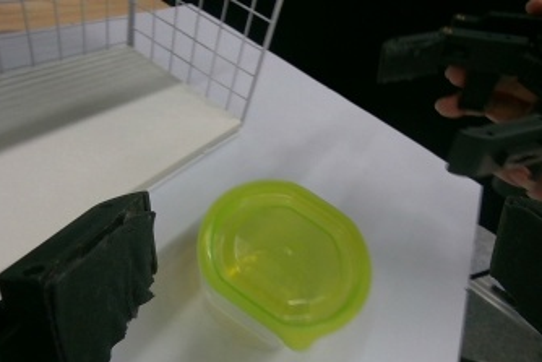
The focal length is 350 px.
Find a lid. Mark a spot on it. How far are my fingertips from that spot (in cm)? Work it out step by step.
Where the fingertips would meet: pixel (320, 218), depth ≈ 11.4 cm
Lid: pixel (284, 255), depth ≈ 20.7 cm
Ahead = object depth - fingertip depth = 20.7 - 11.4 = 9.3 cm
Right of the fingertips ≈ -1.3 cm
Down from the fingertips ≈ 2.8 cm
Straight-line distance = √(ahead² + right² + down²) = √(9.3² + (-1.3)² + 2.8²) = 9.8 cm
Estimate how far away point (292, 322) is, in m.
0.176
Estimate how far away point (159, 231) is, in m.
0.254
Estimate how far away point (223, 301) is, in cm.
17.2
